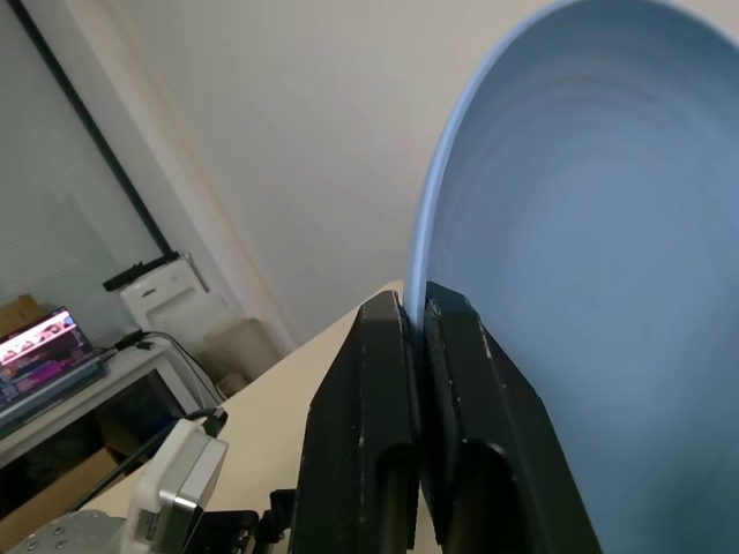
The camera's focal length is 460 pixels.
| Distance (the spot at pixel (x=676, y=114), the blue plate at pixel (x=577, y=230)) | 59mm |
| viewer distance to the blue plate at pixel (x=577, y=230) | 134mm |
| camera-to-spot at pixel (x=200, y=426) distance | 212mm |
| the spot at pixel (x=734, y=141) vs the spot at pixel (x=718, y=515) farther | The spot at pixel (x=734, y=141) |
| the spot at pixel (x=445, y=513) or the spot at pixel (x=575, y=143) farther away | The spot at pixel (x=575, y=143) |
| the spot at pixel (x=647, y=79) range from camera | 142mm |
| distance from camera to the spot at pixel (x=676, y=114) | 150mm |
